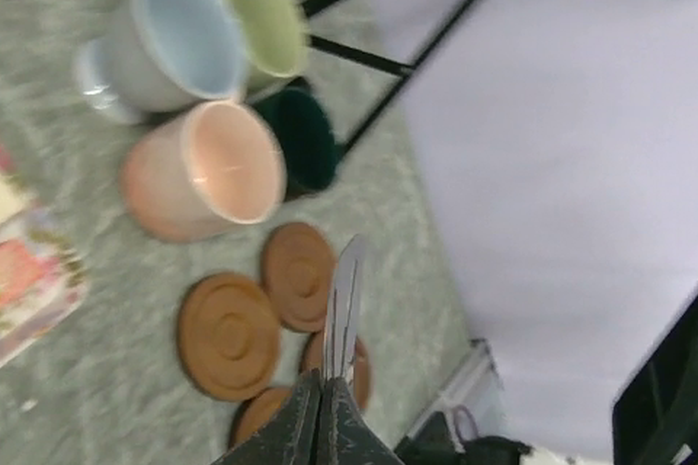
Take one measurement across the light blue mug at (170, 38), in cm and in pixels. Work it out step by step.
True size ≈ 11.9 cm
Edges: (76, 61), (237, 22)
Size in pixels = √((237 − 76)² + (61 − 22)²) = 166 px
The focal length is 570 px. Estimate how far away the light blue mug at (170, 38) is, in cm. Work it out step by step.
Depth = focal length × true size ÷ size in pixels = 570 × 11.9 ÷ 166 = 40.9 cm
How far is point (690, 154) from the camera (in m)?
0.656
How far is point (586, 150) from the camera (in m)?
0.708
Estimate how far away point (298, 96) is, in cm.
47.5
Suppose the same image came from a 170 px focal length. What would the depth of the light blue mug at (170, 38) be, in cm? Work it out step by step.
Depth = focal length × true size ÷ size in pixels = 170 × 11.9 ÷ 166 = 12.2 cm
